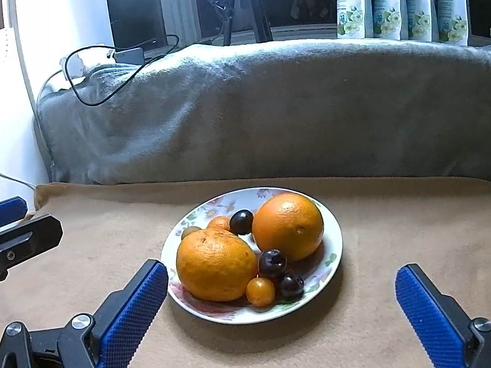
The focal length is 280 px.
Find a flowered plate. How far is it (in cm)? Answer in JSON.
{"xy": [318, 267], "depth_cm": 23.7}
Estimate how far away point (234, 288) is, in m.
0.207
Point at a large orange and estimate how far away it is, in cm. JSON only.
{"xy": [288, 223], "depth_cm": 22.7}
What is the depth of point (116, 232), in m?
0.337
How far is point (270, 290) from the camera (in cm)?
20.5
